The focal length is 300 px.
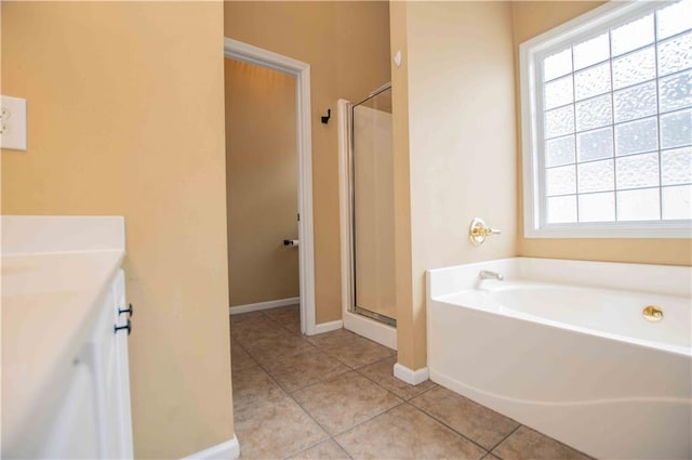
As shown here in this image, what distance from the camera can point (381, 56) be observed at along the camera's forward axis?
9.42ft

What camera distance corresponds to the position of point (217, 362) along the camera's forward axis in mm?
1092

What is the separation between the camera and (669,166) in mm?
1666

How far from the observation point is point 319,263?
2.52 m

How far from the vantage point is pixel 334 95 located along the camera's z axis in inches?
102

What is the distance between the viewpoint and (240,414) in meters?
1.42

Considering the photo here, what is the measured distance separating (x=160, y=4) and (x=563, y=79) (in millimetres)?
2415

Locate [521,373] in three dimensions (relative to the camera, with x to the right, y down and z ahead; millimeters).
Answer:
(770, 630, 1302)

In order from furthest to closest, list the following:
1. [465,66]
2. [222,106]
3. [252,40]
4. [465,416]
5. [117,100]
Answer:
[252,40], [465,66], [465,416], [222,106], [117,100]

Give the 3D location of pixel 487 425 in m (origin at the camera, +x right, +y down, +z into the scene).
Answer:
(0.62, 0.86, 1.30)

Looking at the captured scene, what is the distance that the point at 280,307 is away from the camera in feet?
11.2

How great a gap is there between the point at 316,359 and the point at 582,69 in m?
2.64

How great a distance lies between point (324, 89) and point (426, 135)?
4.12 ft

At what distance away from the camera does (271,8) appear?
7.72 ft

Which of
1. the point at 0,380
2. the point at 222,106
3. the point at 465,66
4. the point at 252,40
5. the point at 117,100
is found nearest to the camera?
the point at 0,380

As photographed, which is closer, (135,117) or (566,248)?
(135,117)

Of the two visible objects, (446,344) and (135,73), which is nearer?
(135,73)

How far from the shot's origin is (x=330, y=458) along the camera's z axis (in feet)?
3.71

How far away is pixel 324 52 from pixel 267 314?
2582 mm

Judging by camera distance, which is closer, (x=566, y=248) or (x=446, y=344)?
(x=446, y=344)

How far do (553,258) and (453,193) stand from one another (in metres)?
0.93

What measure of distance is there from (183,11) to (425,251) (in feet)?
4.89

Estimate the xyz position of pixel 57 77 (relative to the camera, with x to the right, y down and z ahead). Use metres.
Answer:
(-0.82, -0.44, 0.85)
